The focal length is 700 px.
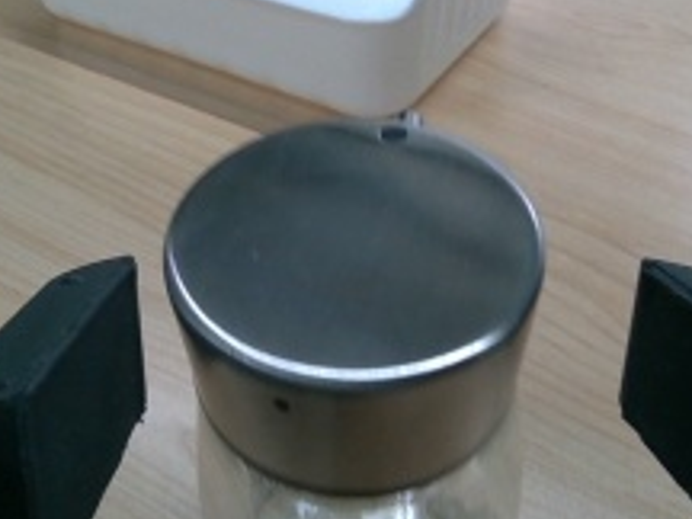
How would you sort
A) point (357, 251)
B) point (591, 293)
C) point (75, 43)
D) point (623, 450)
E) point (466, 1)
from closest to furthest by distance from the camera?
point (357, 251) → point (623, 450) → point (591, 293) → point (466, 1) → point (75, 43)

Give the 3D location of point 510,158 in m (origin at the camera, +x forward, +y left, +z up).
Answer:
(0.270, -0.063, 0.039)

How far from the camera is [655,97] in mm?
296

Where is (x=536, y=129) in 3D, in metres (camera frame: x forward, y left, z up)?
(0.282, -0.076, 0.052)

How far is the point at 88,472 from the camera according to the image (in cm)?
7.9

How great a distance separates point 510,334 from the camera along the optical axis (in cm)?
8.4

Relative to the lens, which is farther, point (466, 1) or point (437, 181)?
point (466, 1)

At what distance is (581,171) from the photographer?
0.264 metres

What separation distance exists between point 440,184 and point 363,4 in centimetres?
27.8

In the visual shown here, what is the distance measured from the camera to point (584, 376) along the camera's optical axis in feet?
0.661

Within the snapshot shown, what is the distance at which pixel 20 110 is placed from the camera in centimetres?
30.1

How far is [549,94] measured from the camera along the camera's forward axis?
29.9cm

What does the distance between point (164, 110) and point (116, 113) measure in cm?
2.1

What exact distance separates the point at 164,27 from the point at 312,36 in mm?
83

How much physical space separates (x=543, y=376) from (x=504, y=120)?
125 millimetres

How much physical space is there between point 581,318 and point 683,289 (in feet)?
0.425

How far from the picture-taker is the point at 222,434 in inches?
3.92

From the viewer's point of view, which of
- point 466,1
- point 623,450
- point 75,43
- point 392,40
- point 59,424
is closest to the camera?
point 59,424

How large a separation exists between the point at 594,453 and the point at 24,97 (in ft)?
0.898

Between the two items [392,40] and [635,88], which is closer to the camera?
[392,40]

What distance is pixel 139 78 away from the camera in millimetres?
316

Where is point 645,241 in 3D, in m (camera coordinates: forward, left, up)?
(0.238, -0.101, 0.006)

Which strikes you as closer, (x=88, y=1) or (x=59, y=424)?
(x=59, y=424)
